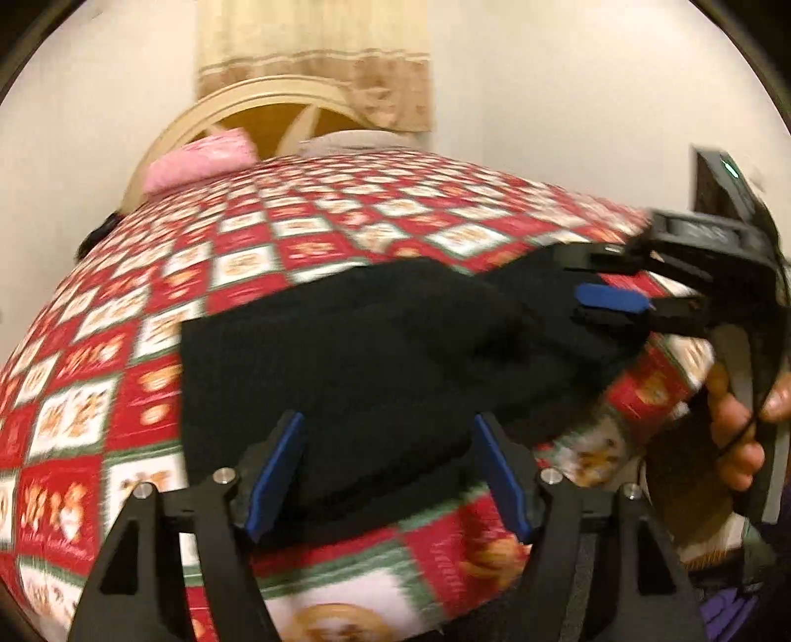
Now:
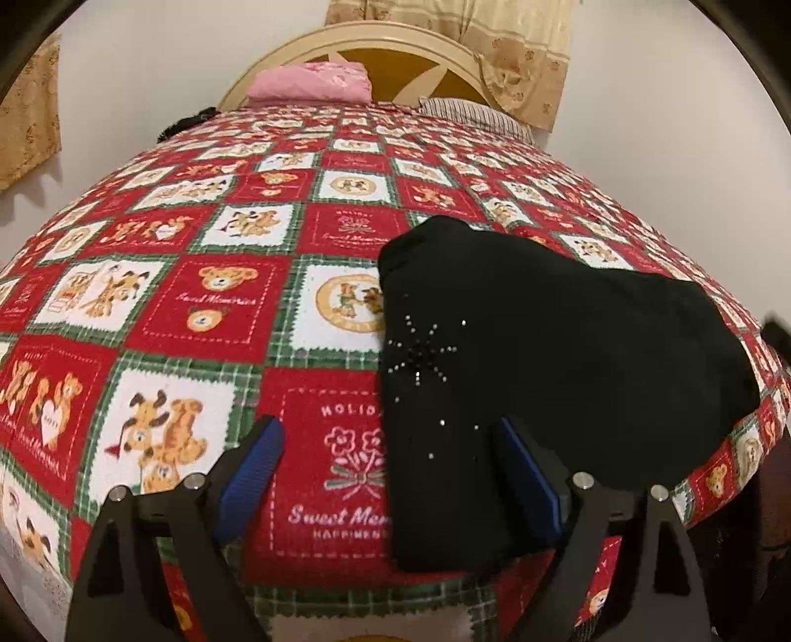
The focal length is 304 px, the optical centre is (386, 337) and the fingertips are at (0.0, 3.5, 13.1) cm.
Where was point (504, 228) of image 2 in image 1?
[376, 253]
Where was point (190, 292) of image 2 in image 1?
[140, 397]
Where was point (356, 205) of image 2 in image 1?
[247, 282]
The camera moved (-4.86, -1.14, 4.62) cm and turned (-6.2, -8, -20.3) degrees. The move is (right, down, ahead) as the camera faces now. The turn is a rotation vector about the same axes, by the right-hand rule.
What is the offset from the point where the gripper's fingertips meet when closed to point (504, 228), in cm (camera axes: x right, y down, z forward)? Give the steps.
In image 1: (376, 253)
Lens distortion: too large to triangulate
Depth ≈ 29.2 cm
Right of the camera ≈ 12.5 cm
Down from the camera ≈ -11.6 cm
From the fingertips = (right, down, depth) − fingertips = (12.5, -11.6, 29.2) − (0.0, 3.5, 13.1) = (12.5, -15.1, 16.1) cm
Would closing now pinch that exact spot? no
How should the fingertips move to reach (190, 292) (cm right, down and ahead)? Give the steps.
In image 1: (140, 397)
Lens distortion: too large to triangulate
Depth ≈ 16.3 cm
Right of the camera ≈ -12.5 cm
Down from the camera ≈ -2.8 cm
From the fingertips = (right, down, depth) − fingertips = (-12.5, -2.8, 16.3) − (0.0, 3.5, 13.1) = (-12.5, -6.3, 3.2) cm
Would closing now pinch that exact spot? no
